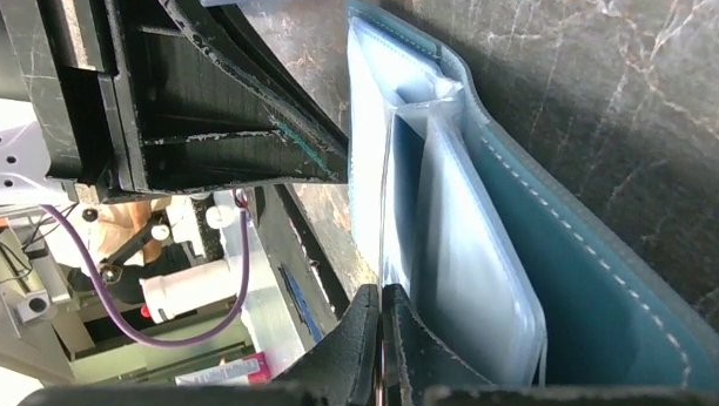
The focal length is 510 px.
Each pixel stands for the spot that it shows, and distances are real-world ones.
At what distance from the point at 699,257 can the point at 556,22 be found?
52 millimetres

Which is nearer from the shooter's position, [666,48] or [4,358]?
[666,48]

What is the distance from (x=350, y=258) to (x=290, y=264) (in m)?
0.153

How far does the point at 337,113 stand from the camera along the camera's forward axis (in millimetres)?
231

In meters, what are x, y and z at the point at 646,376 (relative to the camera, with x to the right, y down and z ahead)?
(0.049, 0.030, 0.082)

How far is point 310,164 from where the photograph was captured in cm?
21.0

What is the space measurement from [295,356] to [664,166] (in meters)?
0.444

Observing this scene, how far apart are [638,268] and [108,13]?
0.501 feet

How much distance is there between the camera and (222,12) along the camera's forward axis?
18.2cm

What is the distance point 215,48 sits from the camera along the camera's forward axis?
168 mm

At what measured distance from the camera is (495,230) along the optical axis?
105 millimetres

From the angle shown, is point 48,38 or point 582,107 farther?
point 48,38

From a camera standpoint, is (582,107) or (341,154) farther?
(341,154)

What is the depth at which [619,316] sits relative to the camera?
0.088 m

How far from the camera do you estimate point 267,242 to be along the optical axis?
46.9cm

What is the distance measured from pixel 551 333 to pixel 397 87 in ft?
0.252

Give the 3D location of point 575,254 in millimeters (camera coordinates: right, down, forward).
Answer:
(42, 10, 95)

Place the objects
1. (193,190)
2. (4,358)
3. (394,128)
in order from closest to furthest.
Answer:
(394,128) → (193,190) → (4,358)

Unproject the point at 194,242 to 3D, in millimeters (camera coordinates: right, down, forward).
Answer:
(-482, 118, 1512)

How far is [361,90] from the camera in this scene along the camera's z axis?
158 mm

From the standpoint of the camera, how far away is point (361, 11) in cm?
16.9

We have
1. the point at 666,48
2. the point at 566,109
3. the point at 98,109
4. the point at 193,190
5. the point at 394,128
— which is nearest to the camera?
the point at 666,48
